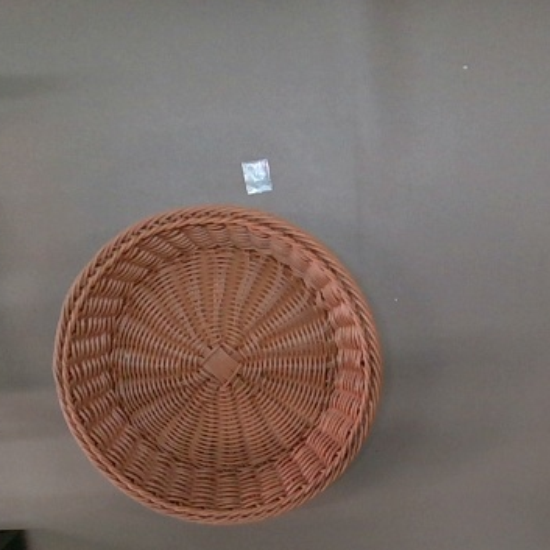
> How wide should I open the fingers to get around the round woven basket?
29.3 cm
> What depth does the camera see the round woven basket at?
58.3 cm
